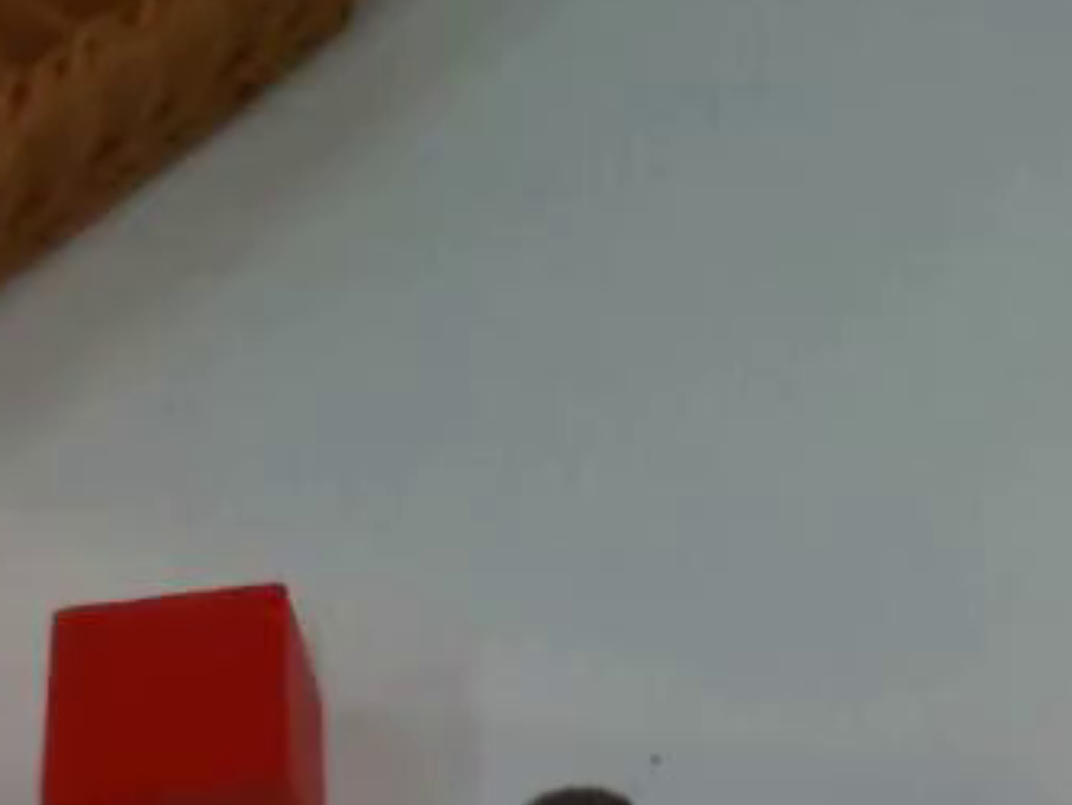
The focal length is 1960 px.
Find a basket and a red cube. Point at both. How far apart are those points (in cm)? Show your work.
Basket: at (85, 104), depth ≈ 51.4 cm
Red cube: at (188, 748), depth ≈ 39.3 cm
Offset across the image ≈ 15.8 cm
Depth offset = 51.4 - 39.3 = 12.1 cm
Distance = sqrt(offset across the image^2 + depth offset^2) = sqrt(15.8^2 + 12.1^2) = 19.9 cm
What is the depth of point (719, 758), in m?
0.446
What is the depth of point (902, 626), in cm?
47.0
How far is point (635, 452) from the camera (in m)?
0.504
